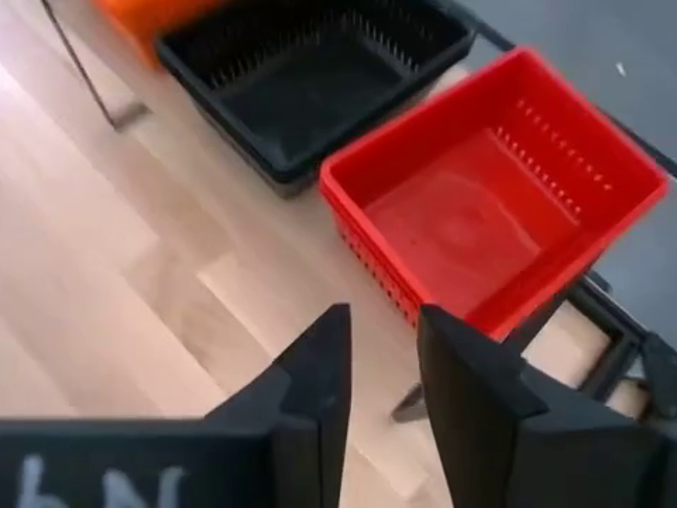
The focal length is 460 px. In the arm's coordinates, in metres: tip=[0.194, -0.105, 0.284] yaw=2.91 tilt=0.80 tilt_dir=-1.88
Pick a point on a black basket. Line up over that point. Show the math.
Black basket: at (298, 69)
Spot straight below the gripper: (325, 430)
Gap right in the picture ≈ -0.030 m
Gap up in the picture ≈ 0.228 m
Picture right, in the arm's axes = (cos(yaw), sin(yaw)) = (cos(2.91), sin(2.91)) = (-0.973, 0.230)
Picture up, in the arm's axes = (-sin(yaw), cos(yaw)) = (-0.230, -0.973)
Move = gap right × picture right + gap up × picture up = -0.030 × (-0.973, 0.230) + 0.228 × (-0.230, -0.973) = (-0.023, -0.229) m
New position = tip + move = (0.194, -0.105) + (-0.023, -0.229) = (0.171, -0.334) m
Distance to move = √((-0.023)² + (-0.229)²) = 0.230 m
Lined up to begin with (within 0.02 m)? 0.230 ≥ 0.02, so no
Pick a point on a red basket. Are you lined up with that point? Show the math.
Red basket: at (488, 191)
Spot straight below the gripper: (325, 430)
Gap right in the picture ≈ 0.098 m
Gap up in the picture ≈ 0.136 m
Picture right, in the arm's axes = (cos(yaw), sin(yaw)) = (cos(2.91), sin(2.91)) = (-0.973, 0.230)
Picture up, in the arm's axes = (-sin(yaw), cos(yaw)) = (-0.230, -0.973)
Move = gap right × picture right + gap up × picture up = 0.098 × (-0.973, 0.230) + 0.136 × (-0.230, -0.973) = (-0.127, -0.110) m
New position = tip + move = (0.194, -0.105) + (-0.127, -0.110) = (0.067, -0.215) m
Distance to move = √((-0.127)² + (-0.110)²) = 0.168 m
Lined up (within 0.02 m)? 0.168 ≥ 0.02, so no
